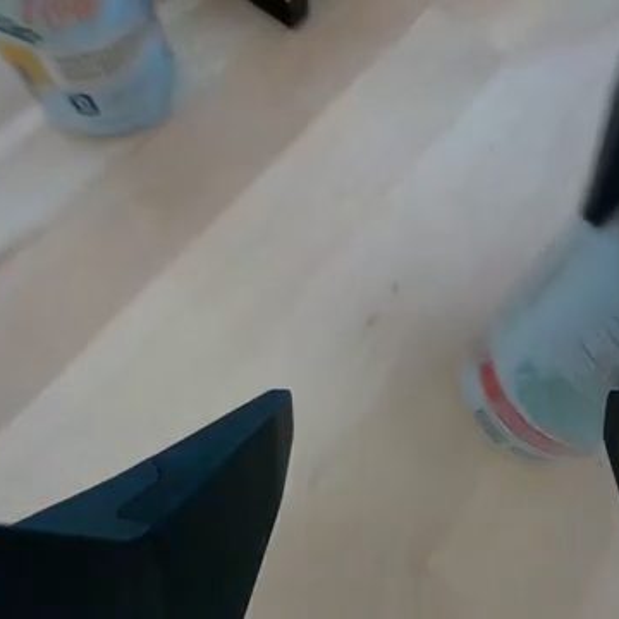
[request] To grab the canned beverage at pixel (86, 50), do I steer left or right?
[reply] Left
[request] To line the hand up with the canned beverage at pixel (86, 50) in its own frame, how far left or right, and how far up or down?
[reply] Left by 4.5 in, up by 3.0 in
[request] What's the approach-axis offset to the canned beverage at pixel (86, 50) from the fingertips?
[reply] About 4.3 in
